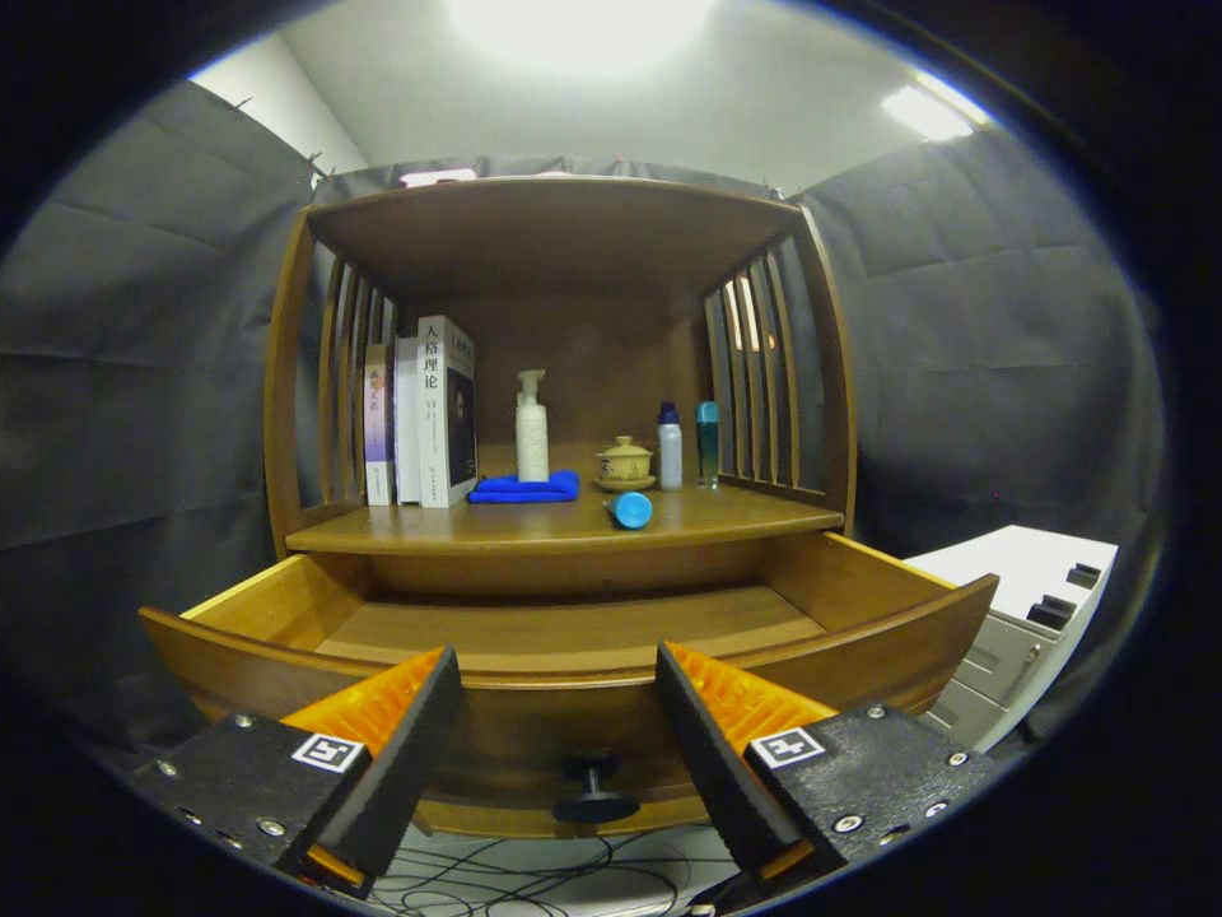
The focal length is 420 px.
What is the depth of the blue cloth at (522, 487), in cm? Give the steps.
Physical size: about 12.8 cm
Edges: (473, 489), (577, 485)
Size in pixels = sqrt((577 - 473)^2 + (489 - 485)^2) = 104 px
Depth = focal length * physical size / size in pixels = 420 * 12.8 / 104 = 51.7 cm
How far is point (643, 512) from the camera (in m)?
0.330
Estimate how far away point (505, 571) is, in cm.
43.9
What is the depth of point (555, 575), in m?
0.441
